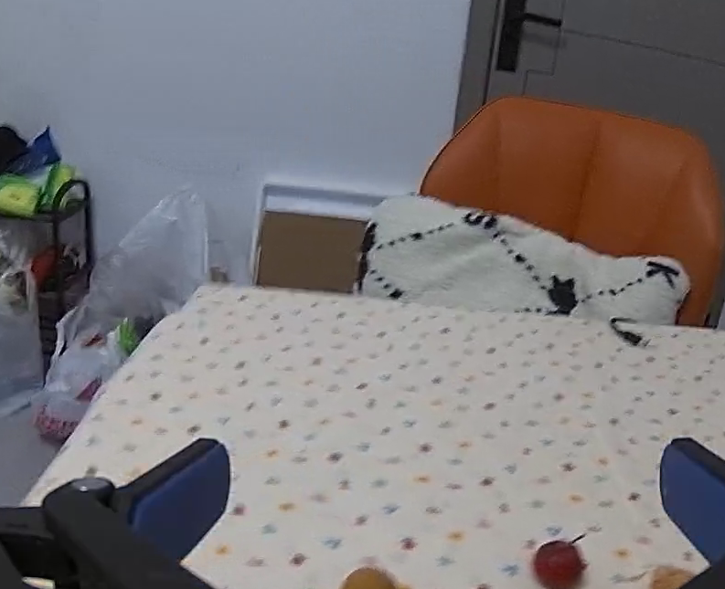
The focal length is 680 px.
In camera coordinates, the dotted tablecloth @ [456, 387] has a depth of 49cm.
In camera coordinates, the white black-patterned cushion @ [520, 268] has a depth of 94cm.
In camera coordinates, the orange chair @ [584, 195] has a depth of 104cm.
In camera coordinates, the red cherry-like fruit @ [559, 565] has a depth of 30cm.
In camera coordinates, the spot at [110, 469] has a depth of 36cm.
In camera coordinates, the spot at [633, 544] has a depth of 33cm.
